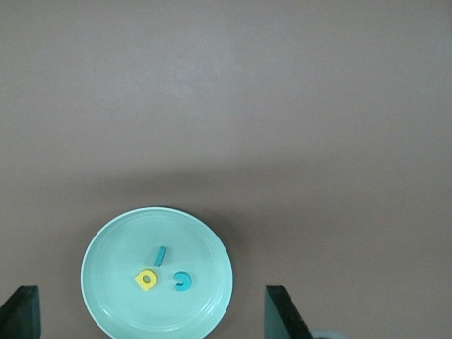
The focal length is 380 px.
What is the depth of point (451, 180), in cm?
50.1
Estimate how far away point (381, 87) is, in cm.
49.2
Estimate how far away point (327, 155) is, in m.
0.501
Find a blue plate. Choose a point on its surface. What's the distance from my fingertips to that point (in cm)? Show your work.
Where the fingertips would meet: at (153, 293), depth: about 16.4 cm
Blue plate: at (168, 316), depth: about 51.9 cm
Ahead = object depth - fingertip depth = 51.9 - 16.4 = 35.5 cm
Right of the fingertips: about -0.1 cm
Down from the fingertips: about 16.6 cm
Total distance = sqrt(ahead^2 + right^2 + down^2) = sqrt(35.5^2 + (-0.1)^2 + 16.6^2) = 39.2 cm
